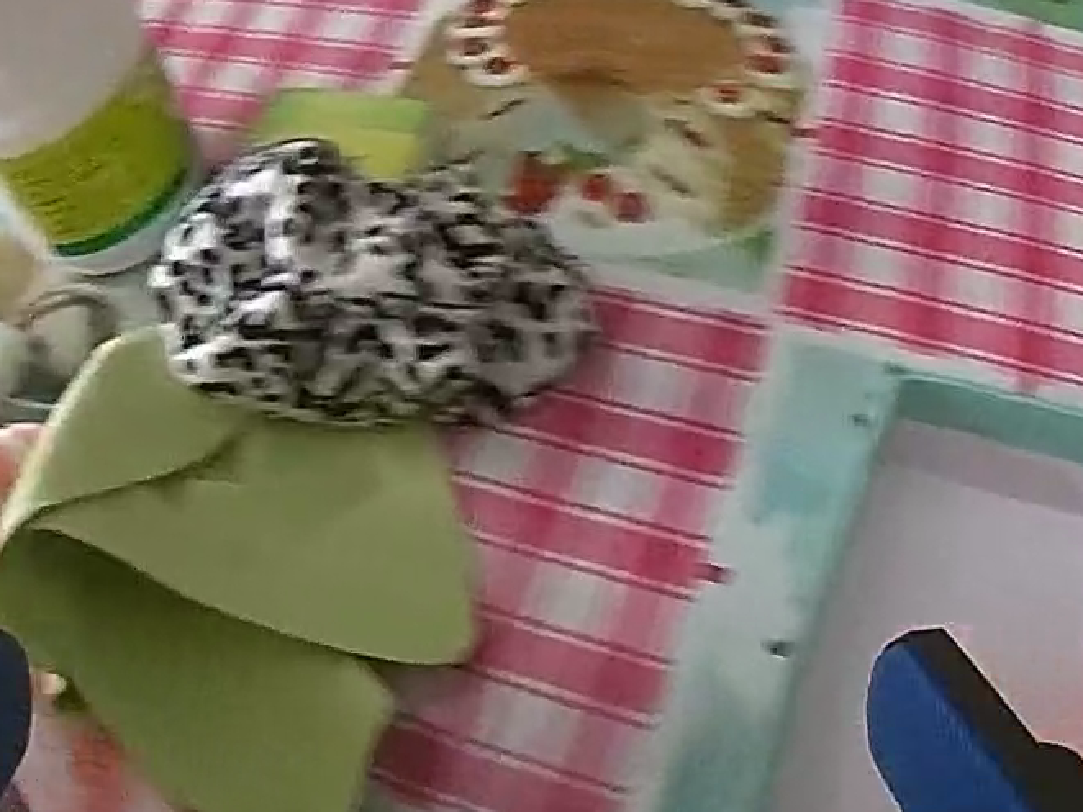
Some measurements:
[request] Suppose the picture is rotated 270 degrees clockwise. Is the black-and-white leopard-print fabric scrunchie then in the top or bottom half?
[reply] bottom
[request] If each half of the frame held a separate inventory, which half's inventory, right or left, would be missing the black-and-white leopard-print fabric scrunchie?
[reply] right
